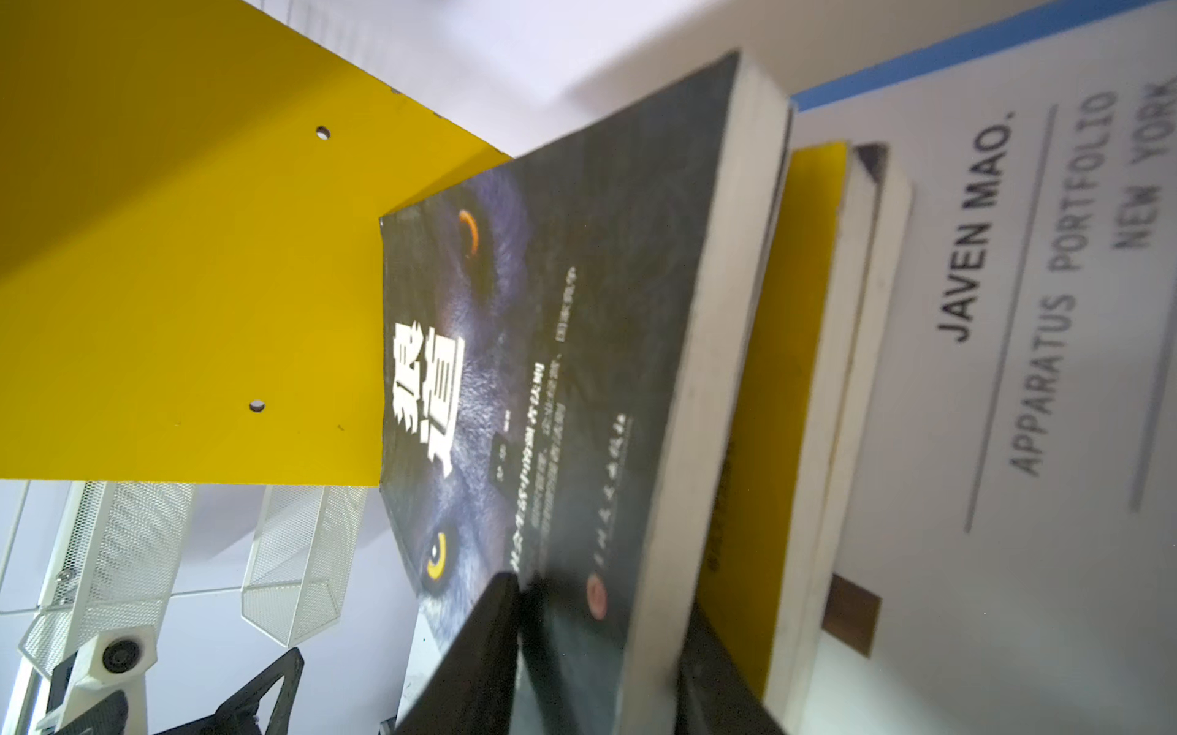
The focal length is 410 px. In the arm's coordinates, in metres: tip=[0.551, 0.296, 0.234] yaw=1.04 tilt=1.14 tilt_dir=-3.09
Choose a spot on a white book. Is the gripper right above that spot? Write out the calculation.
White book: pixel (1019, 319)
Spot straight below the gripper: (577, 591)
Offset right in the image ≈ 0.083 m
Offset up in the image ≈ 0.044 m
Image right, in the arm's axes = (cos(yaw), sin(yaw)) = (cos(1.04), sin(1.04)) = (0.506, 0.862)
Image up, in the arm's axes = (-sin(yaw), cos(yaw)) = (-0.862, 0.506)
Move = offset right · image right + offset up · image up = 0.083 · (0.506, 0.862) + 0.044 · (-0.862, 0.506) = (0.004, 0.094) m
Target = tip + move = (0.551, 0.296) + (0.004, 0.094) = (0.555, 0.390) m
Distance to move = √(0.004² + 0.094²) = 0.094 m
Lined up (within 0.02 m)? 0.094 ≥ 0.02, so no
